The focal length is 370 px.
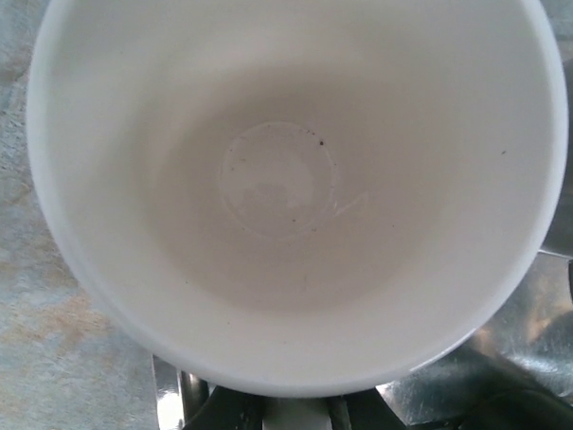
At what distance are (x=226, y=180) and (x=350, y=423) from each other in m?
0.096

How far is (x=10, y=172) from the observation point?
143 mm

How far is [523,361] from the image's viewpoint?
0.178m

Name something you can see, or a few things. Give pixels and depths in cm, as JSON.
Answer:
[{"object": "cup", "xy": [289, 181], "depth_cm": 14.0}]

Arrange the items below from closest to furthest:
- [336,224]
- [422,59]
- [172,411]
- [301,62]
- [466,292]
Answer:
1. [466,292]
2. [422,59]
3. [301,62]
4. [336,224]
5. [172,411]

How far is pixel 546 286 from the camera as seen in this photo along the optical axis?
17.9cm

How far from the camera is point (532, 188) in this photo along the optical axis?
61 mm

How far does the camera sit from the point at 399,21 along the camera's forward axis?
0.259ft

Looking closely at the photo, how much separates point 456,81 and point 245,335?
0.065m

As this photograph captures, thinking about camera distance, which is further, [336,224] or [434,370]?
[434,370]

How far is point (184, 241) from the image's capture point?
90 millimetres

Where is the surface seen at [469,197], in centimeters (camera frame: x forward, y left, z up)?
(7.4, -3.6, 0.3)

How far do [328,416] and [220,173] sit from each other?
86 millimetres

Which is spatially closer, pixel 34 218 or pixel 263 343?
pixel 263 343

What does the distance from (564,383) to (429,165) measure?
17.1 cm

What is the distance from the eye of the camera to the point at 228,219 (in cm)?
13.4

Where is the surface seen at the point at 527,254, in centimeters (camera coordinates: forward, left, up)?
(5.8, -3.8, -0.6)

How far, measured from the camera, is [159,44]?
0.079 m
